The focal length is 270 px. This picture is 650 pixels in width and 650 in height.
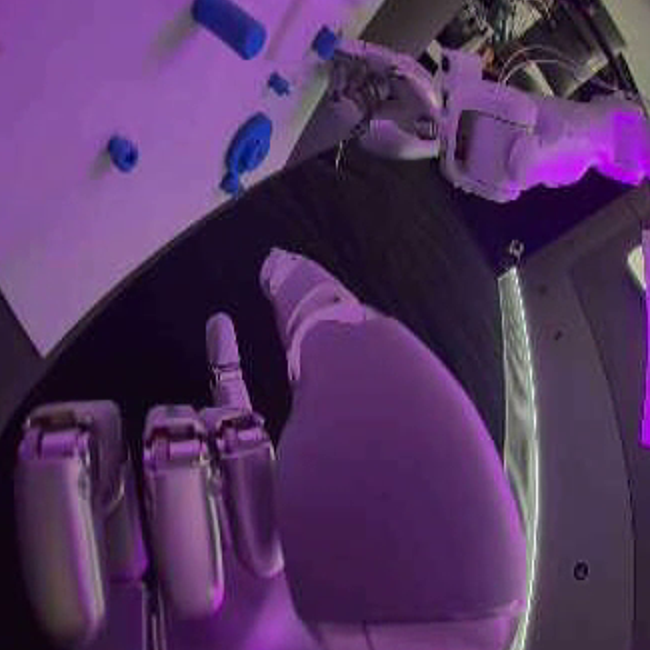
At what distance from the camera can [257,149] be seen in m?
0.253

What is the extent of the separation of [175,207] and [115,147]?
121 mm

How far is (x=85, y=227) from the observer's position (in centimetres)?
12.7

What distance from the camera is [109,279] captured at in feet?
0.623

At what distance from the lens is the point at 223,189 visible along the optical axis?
0.275 m

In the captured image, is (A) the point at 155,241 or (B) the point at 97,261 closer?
(B) the point at 97,261

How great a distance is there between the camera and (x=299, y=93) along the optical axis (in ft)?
0.890

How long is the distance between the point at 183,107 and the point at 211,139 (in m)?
0.059

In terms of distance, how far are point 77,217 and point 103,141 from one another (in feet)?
0.139

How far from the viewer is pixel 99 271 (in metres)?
0.169

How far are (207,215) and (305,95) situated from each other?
0.536ft

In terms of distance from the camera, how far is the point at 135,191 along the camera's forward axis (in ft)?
0.509

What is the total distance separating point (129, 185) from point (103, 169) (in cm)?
3.2

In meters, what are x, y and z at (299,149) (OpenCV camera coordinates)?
(-0.038, -0.234, 0.418)

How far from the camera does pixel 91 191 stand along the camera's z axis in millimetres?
115

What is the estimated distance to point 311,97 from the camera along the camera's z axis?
0.303 meters

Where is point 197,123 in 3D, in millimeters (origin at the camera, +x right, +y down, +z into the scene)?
(-89, -123, 169)

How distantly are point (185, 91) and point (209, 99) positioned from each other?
0.095 feet

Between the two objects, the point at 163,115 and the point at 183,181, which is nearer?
the point at 163,115

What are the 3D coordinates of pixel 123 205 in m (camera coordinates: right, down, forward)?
(-0.139, -0.074, 0.153)
